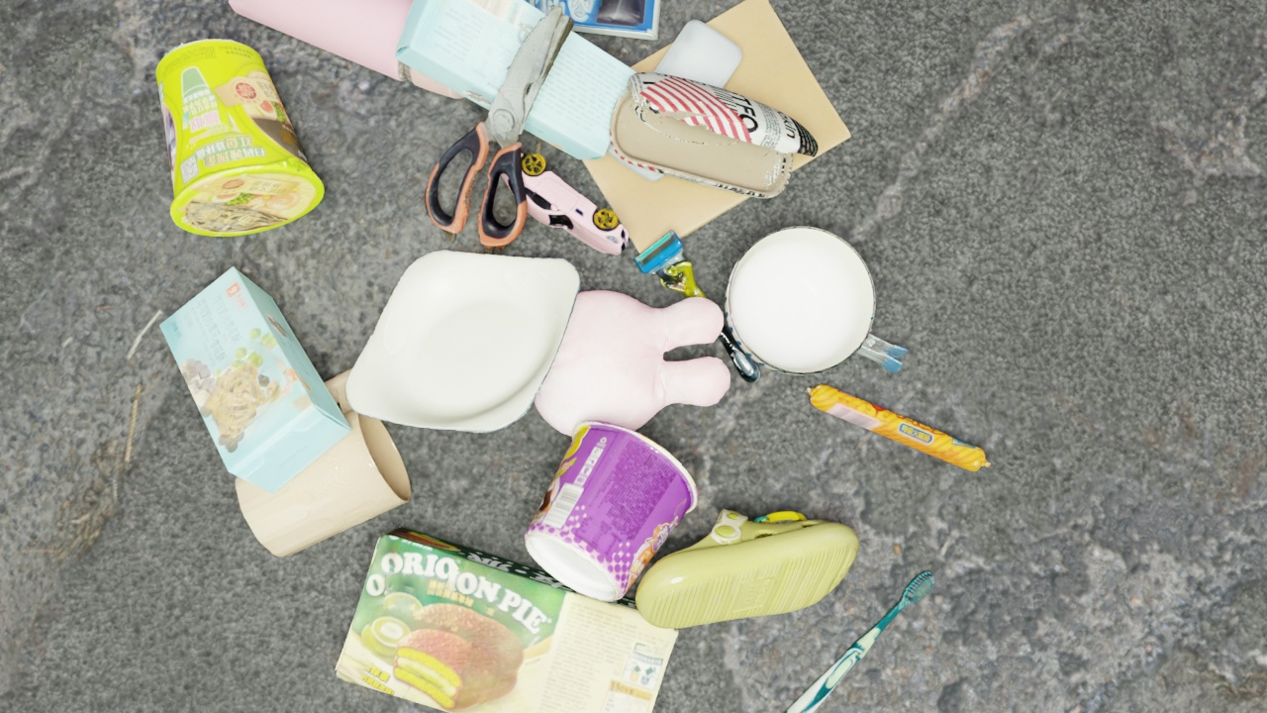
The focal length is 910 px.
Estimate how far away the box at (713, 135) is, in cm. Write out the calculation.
Edge pixels: (613, 110), (814, 156)
Physical span across the view ≈ 16.3 cm
Apparent span = √((814 − 613)² + (156 − 110)²) = 206 px
Distance = focal length × physical span ÷ apparent span = 910 × 16.3 ÷ 206 = 72.0 cm
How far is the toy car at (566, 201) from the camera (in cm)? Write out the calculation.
Edge pixels: (520, 163), (627, 246)
Physical span across the view ≈ 10.9 cm
Apparent span = √((627 − 520)² + (246 − 163)²) = 135 px
Distance = focal length × physical span ÷ apparent span = 910 × 10.9 ÷ 135 = 73.5 cm
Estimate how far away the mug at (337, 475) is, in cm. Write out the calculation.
Edge pixels: (239, 507), (389, 432)
Physical span across the view ≈ 13.1 cm
Apparent span = √((389 − 239)² + (507 − 432)²) = 168 px
Distance = focal length × physical span ÷ apparent span = 910 × 13.1 ÷ 168 = 71.0 cm
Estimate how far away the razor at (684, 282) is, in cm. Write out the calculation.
Edge pixels: (650, 244), (759, 376)
Physical span across the view ≈ 14.1 cm
Apparent span = √((759 − 650)² + (376 − 244)²) = 171 px
Distance = focal length × physical span ÷ apparent span = 910 × 14.1 ÷ 171 = 75.0 cm
